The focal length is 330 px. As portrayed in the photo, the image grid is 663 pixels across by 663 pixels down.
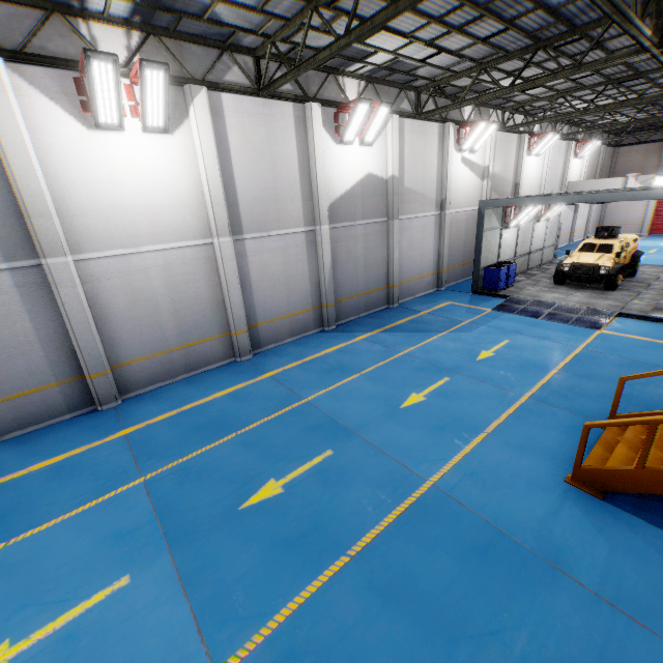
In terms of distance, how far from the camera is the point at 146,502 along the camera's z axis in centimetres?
605

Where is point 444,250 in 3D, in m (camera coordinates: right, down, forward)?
(6.02, -4.31, 17.58)

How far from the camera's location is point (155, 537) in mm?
5383

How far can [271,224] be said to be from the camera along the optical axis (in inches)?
442

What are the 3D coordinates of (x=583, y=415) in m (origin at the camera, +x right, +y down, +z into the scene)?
(5.68, 1.90, 7.46)

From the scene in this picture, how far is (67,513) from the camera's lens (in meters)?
5.95

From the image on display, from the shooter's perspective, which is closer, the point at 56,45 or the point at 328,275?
the point at 56,45

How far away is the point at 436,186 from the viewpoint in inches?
641

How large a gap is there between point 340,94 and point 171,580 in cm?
1414

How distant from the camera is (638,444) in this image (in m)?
5.98

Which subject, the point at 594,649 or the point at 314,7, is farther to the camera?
the point at 314,7

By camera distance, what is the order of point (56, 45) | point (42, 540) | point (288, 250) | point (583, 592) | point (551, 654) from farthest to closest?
point (288, 250) > point (56, 45) > point (42, 540) > point (583, 592) > point (551, 654)

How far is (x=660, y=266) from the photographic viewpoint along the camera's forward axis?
19.2 metres

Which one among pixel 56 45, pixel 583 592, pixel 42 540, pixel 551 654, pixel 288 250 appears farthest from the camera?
pixel 288 250

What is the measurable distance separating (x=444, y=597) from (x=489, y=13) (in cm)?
1270

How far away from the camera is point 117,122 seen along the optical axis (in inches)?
311

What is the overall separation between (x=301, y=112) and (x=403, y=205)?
20.1 feet

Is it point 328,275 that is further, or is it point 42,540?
point 328,275

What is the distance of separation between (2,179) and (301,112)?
8243mm

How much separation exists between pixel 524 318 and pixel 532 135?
14.8 meters

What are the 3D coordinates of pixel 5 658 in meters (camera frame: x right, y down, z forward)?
(-3.94, 3.95, 4.00)

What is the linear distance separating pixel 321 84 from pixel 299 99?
1.10 metres

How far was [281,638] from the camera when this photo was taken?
157 inches
